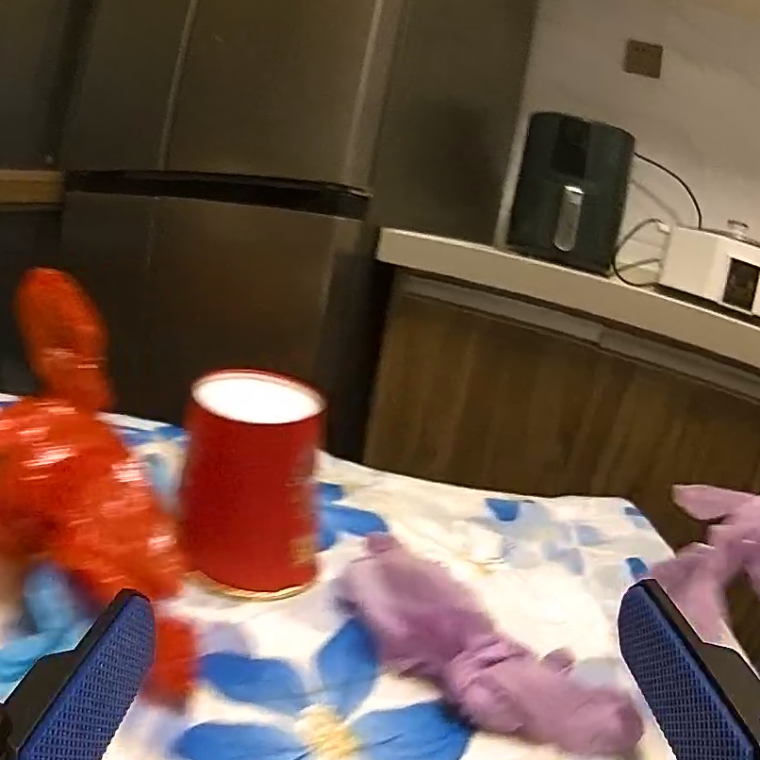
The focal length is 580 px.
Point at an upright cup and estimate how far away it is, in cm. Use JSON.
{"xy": [252, 494], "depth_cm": 22.3}
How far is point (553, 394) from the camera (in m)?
0.783
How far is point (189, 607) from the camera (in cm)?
22.2
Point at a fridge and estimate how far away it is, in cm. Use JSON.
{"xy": [243, 115], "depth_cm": 73.6}
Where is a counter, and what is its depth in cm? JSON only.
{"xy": [676, 305], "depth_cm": 66.2}
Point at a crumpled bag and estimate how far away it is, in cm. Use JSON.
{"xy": [54, 486], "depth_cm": 16.3}
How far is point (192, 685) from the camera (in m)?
0.182
